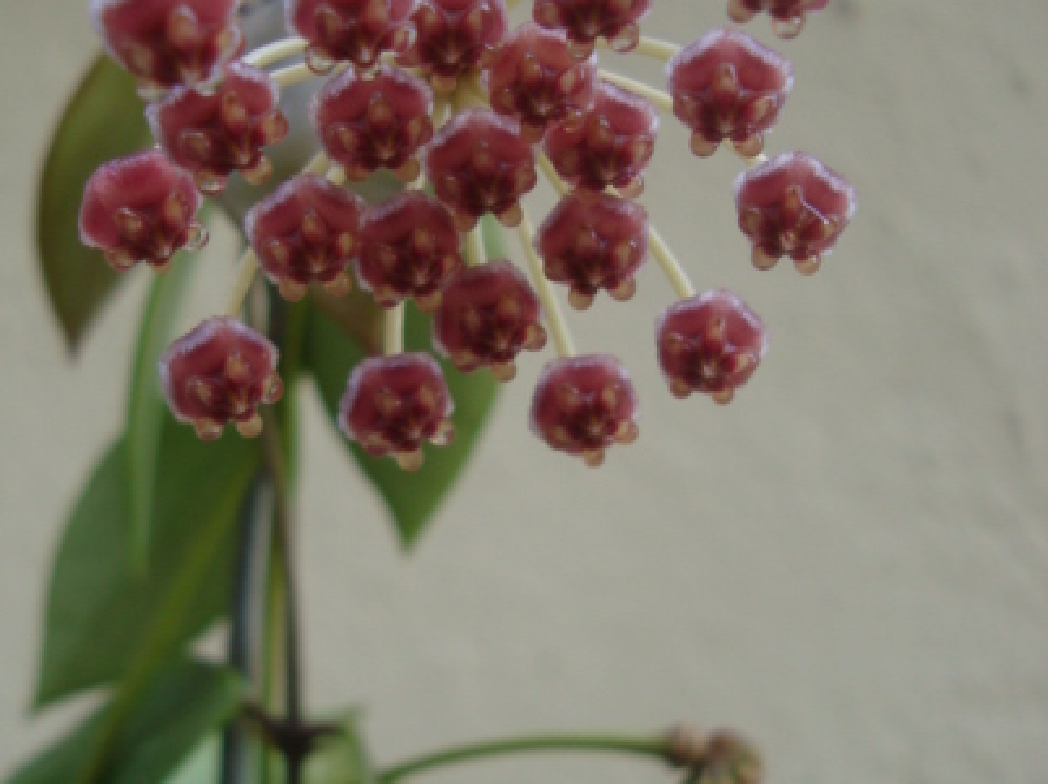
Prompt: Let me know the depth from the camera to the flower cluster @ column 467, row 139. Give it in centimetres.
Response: 19.4 centimetres

